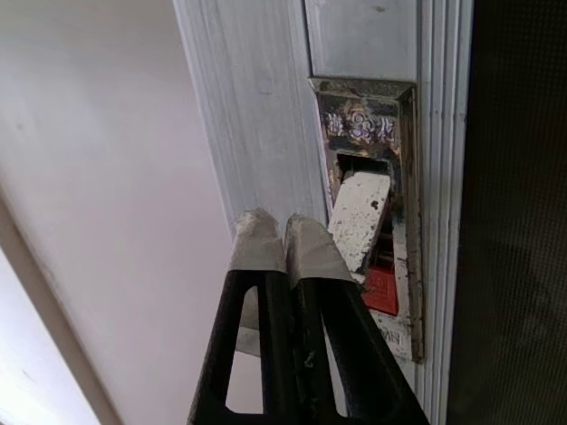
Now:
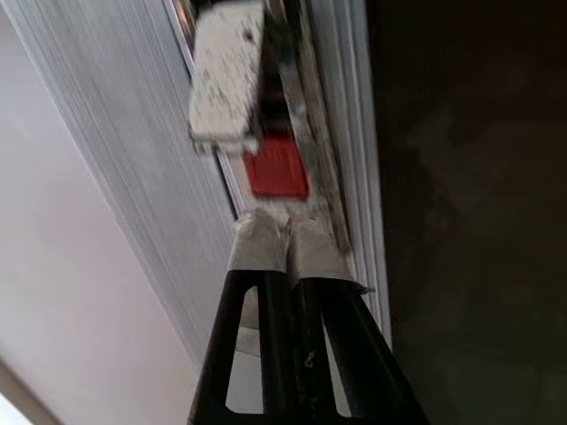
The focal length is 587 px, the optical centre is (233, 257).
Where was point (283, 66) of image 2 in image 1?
[396, 223]
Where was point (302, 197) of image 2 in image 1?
[392, 314]
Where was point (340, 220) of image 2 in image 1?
[418, 336]
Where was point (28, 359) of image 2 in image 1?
[113, 366]
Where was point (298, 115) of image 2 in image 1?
[400, 258]
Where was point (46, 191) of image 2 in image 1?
[169, 224]
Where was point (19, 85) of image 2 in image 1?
[170, 132]
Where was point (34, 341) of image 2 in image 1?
[124, 351]
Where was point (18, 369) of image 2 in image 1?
[102, 373]
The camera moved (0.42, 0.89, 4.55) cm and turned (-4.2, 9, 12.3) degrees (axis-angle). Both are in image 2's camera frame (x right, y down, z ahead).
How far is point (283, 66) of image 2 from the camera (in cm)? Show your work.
Match in image 1: (396, 223)
Lens distortion: small
Without the rotation = (396, 223) rotated by (4.2, -9, -12.3) degrees = (287, 158)
Parallax in y = 158 - 66 = 92 px
Pixels from centre = 158 - 257 = -99 px
Depth = (focal length * move down - pixels from centre * move ahead) / parallax = (587 * 0.89 - (-99) * 4.55) / 92 = (522.43 - (-450.45)) / 92 = 972.88 / 92 = 10.6 cm
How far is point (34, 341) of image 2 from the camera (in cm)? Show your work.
Match in image 1: (124, 351)
Lens distortion: small
Without the rotation = (124, 351) rotated by (4.2, -9, -12.3) degrees = (46, 342)
Parallax in x = 46 - 34 = 12 px
Pixels from centre = 46 - 233 = -187 px
Depth = (focal length * move right - pixels from centre * move ahead) / parallax = (587 * 0.42 - (-187) * 4.55) / 12 = (246.54 - (-850.85)) / 12 = 1097.39 / 12 = 91.4 cm
